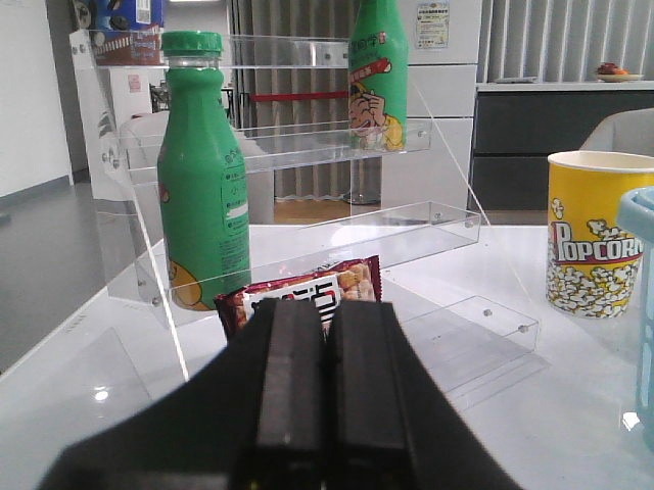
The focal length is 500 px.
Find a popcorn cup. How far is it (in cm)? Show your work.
Pixel: (596, 230)
Edges: (598, 317), (601, 151)
Span in pixels = sqrt((601 - 598)**2 + (317 - 151)**2) = 166 px
True span ~ 19.6 cm
Depth = focal length * true span / span in pixels = 500 * 19.6 / 166 = 59.0 cm
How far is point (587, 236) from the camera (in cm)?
54.9
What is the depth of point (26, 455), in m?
0.384
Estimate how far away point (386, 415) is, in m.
0.075
